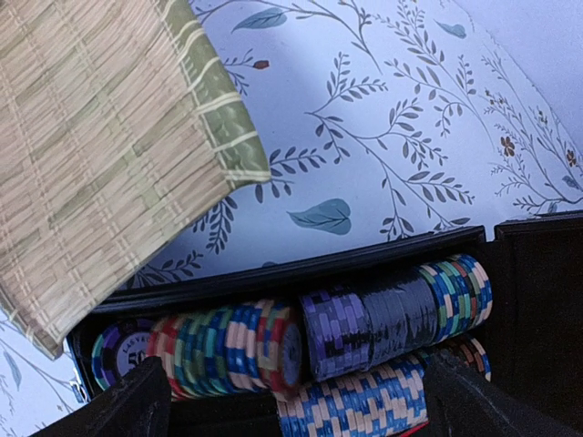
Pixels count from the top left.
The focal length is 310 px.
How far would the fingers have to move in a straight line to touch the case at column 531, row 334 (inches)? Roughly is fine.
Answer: 5
